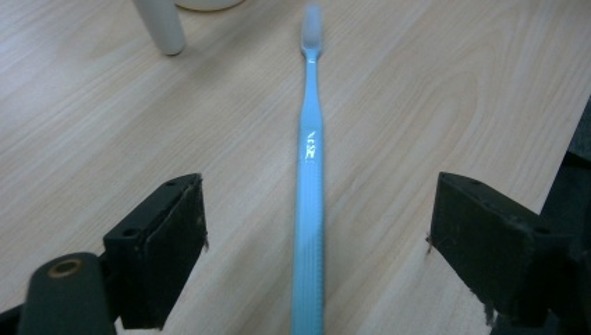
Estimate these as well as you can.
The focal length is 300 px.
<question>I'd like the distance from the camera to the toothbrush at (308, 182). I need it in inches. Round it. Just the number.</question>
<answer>5</answer>
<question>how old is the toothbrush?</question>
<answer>Can't tell from the photo.</answer>
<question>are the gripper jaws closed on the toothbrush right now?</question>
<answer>No, the jaws are open on either side of it.</answer>
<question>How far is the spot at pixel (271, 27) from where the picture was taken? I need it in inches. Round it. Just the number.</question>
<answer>7</answer>
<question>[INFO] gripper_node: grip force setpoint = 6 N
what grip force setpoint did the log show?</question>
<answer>The log shows a grip force setpoint of 6 N.</answer>
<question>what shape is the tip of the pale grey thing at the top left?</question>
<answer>The tip is rounded.</answer>
